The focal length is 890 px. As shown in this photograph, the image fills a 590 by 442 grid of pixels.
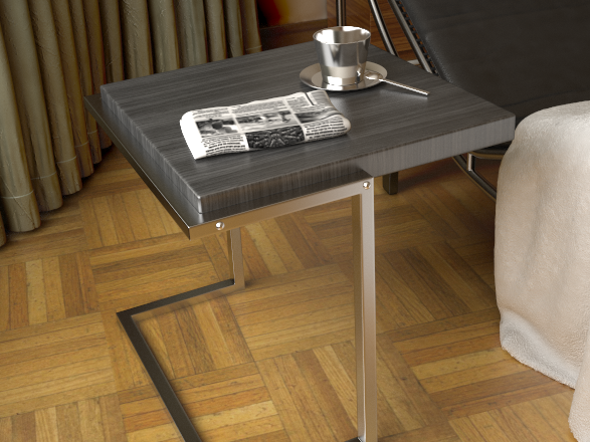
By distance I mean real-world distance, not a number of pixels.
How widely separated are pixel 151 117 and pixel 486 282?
844mm

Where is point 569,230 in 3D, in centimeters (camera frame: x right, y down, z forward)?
(44, 1, 150)

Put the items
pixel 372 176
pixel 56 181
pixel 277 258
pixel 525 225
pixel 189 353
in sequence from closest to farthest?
pixel 372 176 < pixel 525 225 < pixel 189 353 < pixel 277 258 < pixel 56 181

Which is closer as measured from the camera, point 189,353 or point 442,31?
point 189,353

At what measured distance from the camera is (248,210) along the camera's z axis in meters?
1.18

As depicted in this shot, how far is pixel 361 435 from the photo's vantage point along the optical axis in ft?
4.86

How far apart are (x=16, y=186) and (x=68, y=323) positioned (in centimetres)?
42

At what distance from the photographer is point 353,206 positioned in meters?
1.29

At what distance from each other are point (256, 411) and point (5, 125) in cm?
90

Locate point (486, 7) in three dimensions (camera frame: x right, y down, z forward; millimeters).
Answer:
(436, -484, 2012)

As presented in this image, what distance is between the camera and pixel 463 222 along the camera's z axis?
2118 mm

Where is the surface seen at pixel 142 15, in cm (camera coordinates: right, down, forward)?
(-44, -60, 252)

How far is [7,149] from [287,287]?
0.73 metres

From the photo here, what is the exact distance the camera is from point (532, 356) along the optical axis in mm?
1671

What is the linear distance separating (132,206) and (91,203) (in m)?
0.11

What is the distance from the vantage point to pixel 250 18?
9.53ft

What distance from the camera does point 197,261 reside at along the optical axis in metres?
2.01

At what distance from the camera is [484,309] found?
1820 millimetres

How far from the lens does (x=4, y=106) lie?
197 centimetres

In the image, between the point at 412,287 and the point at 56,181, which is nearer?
the point at 412,287

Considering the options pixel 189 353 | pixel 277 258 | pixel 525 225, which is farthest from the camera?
pixel 277 258

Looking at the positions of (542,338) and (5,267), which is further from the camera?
(5,267)

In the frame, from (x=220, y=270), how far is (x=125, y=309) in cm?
24
